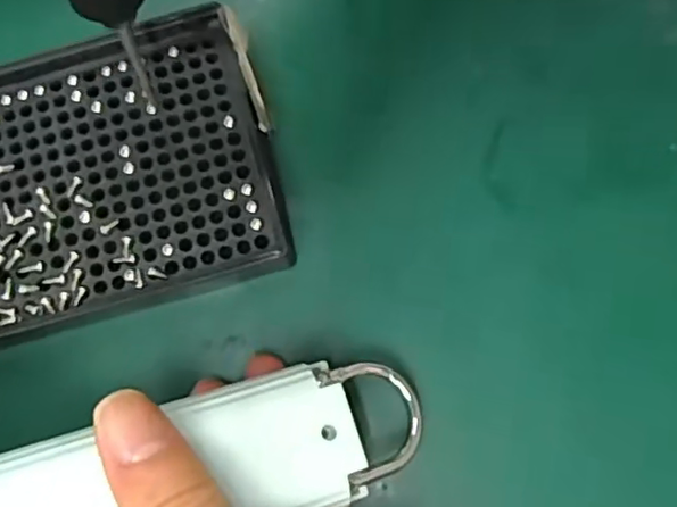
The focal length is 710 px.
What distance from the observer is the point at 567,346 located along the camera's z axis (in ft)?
0.796

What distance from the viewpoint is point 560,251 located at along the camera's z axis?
9.58 inches

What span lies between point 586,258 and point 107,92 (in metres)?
0.170

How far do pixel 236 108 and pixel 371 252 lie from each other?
0.066m

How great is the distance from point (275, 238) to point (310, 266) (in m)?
0.019

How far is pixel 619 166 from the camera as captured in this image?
24.2 centimetres

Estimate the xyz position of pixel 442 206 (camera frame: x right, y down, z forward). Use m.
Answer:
(0.035, -0.016, 0.244)

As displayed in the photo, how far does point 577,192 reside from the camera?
24.3 cm

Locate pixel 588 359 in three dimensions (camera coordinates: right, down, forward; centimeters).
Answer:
(8.3, 3.5, 24.2)

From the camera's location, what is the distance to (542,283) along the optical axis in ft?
0.798

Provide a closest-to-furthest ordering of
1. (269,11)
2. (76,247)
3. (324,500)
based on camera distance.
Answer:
1. (324,500)
2. (76,247)
3. (269,11)

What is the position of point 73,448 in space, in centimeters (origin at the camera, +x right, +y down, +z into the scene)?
(-6.9, 5.0, 18.1)

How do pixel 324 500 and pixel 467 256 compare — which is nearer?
pixel 324 500

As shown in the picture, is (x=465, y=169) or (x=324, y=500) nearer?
(x=324, y=500)

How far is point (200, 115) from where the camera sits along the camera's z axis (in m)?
0.232

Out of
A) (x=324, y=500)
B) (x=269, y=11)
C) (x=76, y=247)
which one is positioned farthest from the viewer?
(x=269, y=11)

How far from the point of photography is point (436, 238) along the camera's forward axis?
0.244 m

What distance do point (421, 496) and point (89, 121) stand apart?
16.5 centimetres

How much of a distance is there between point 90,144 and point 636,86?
0.185 m

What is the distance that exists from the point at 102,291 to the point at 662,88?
0.198 meters

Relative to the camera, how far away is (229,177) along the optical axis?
22.8 cm

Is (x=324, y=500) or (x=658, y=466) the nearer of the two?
(x=324, y=500)

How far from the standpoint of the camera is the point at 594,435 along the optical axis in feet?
0.787
